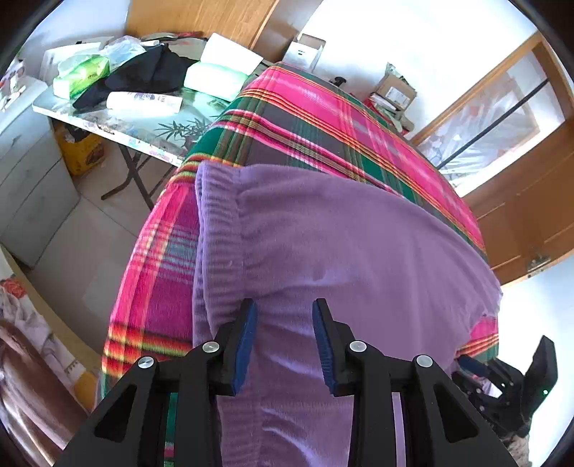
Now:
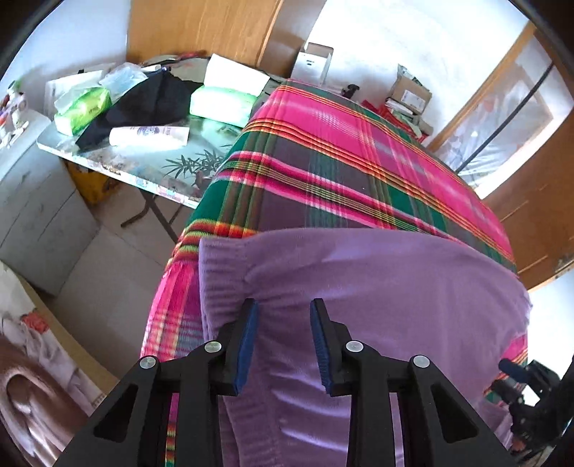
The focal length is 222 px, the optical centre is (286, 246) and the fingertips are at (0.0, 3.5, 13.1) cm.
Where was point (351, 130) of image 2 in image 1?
[332, 108]
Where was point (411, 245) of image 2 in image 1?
[379, 200]
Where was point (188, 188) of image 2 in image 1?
[178, 149]
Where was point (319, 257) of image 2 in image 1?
[302, 191]
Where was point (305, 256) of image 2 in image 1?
[291, 188]
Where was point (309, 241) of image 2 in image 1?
[294, 177]
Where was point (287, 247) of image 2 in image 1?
[275, 179]
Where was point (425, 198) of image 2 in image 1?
[396, 173]
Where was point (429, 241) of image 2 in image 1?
[399, 202]
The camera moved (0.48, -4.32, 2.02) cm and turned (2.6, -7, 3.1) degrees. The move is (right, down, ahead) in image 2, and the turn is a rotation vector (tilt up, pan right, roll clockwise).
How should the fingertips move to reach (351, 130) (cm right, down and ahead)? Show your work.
Same point in image 1: (332, 108)
Lens distortion: too large to triangulate
Depth ≈ 27.1 cm
Right of the camera ≈ 9.2 cm
Down from the camera ≈ -16.3 cm
Offset = (right, down, depth) - fingertips = (9.2, -16.3, 27.1) - (0.0, 3.5, 13.1) = (9.2, -19.8, 14.0) cm
Is that point where the fingertips would close? no
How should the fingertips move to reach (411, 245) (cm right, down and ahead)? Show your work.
Same point in image 1: (379, 200)
Lens distortion: too large to triangulate
Depth ≈ 18.2 cm
Right of the camera ≈ 11.6 cm
Down from the camera ≈ -0.1 cm
Offset = (right, down, depth) - fingertips = (11.6, -0.1, 18.2) - (0.0, 3.5, 13.1) = (11.6, -3.6, 5.1) cm
Is that point where the fingertips would close? no
